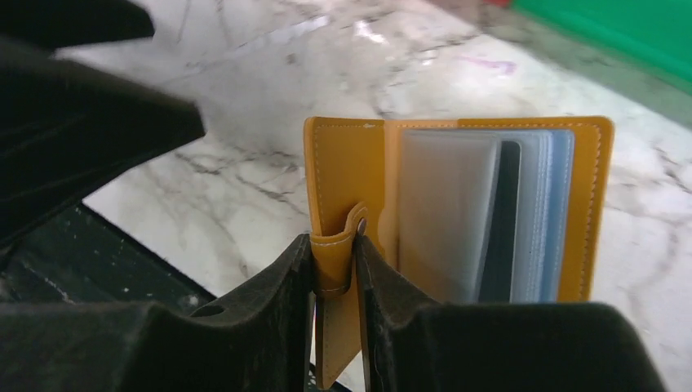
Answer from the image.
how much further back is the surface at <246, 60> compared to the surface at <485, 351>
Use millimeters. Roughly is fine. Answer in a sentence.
The depth of the surface at <246, 60> exceeds that of the surface at <485, 351> by 155 millimeters.

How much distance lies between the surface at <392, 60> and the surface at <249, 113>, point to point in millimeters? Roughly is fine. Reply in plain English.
Straight-line distance, the surface at <392, 60> to the surface at <249, 113>: 80 millimeters.

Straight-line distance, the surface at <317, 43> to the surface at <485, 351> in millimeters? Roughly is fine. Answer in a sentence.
Between the surface at <317, 43> and the surface at <485, 351>, the distance is 174 millimeters.

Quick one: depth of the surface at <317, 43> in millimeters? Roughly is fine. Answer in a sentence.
The z-distance from the camera to the surface at <317, 43> is 176 millimeters.

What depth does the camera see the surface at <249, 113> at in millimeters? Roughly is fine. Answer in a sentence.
The distance between the lens and the surface at <249, 113> is 192 millimeters.

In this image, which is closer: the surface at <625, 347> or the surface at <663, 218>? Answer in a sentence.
Of the surface at <663, 218> and the surface at <625, 347>, the one nearer the lens is the surface at <625, 347>.

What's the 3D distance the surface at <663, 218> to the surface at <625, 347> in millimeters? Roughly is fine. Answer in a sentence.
The surface at <625, 347> lies at a distance from the surface at <663, 218> of about 173 millimeters.

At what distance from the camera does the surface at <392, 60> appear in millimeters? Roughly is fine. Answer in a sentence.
In camera coordinates, the surface at <392, 60> has a depth of 170 millimeters.

